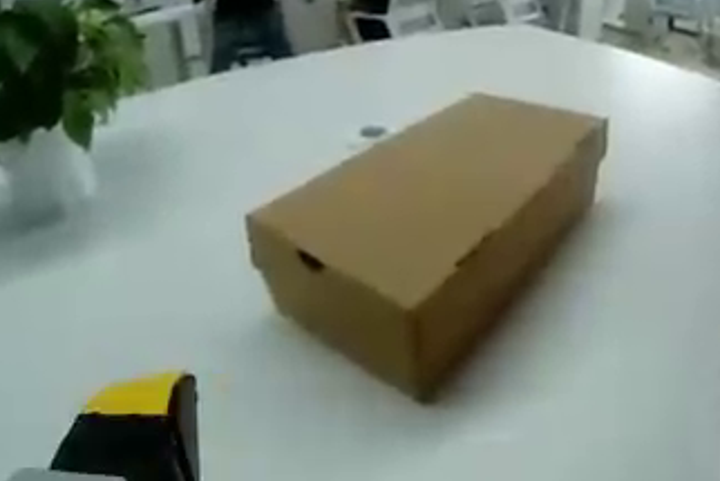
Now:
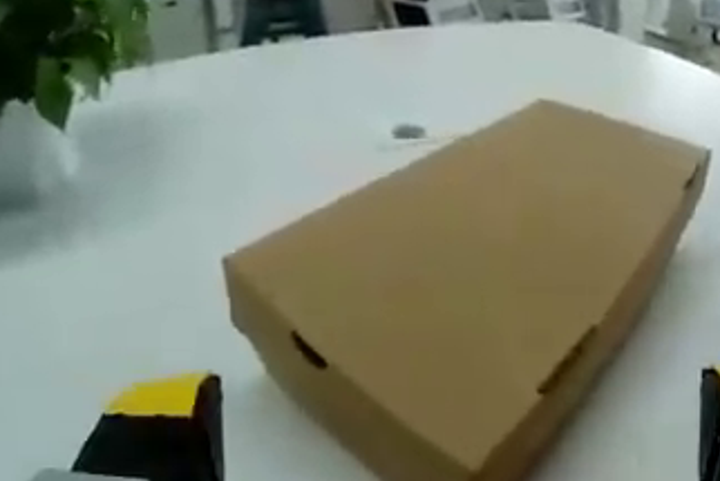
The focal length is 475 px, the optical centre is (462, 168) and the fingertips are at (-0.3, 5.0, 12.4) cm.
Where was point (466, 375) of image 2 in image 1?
[409, 259]
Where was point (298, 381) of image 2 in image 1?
[299, 301]
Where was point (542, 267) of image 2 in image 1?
[462, 199]
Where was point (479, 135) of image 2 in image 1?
[425, 123]
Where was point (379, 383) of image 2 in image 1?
[354, 269]
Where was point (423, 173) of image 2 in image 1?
[383, 151]
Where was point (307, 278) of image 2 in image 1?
[305, 218]
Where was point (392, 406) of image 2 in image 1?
[362, 280]
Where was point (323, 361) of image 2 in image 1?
[320, 264]
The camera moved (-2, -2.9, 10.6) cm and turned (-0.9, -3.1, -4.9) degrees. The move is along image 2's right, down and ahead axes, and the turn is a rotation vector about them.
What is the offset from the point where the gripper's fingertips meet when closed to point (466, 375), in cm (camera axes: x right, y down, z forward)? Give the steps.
In image 1: (409, 259)
Lens distortion: too large to triangulate
Depth ≈ 15.8 cm
Right of the camera ≈ 0.1 cm
Down from the camera ≈ 7.3 cm
From the fingertips = (right, down, depth) - fingertips = (0.1, 7.3, 15.8) - (-0.3, 5.0, 12.4) = (0.4, 2.3, 3.4) cm
Would closing now pinch that exact spot? no
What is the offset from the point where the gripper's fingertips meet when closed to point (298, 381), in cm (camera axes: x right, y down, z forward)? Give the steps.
In image 1: (299, 301)
Lens distortion: too large to triangulate
Depth ≈ 20.1 cm
Right of the camera ≈ -7.8 cm
Down from the camera ≈ 10.2 cm
From the fingertips = (right, down, depth) - fingertips = (-7.8, 10.2, 20.1) - (-0.3, 5.0, 12.4) = (-7.5, 5.2, 7.7) cm
Would closing now pinch that exact spot? no
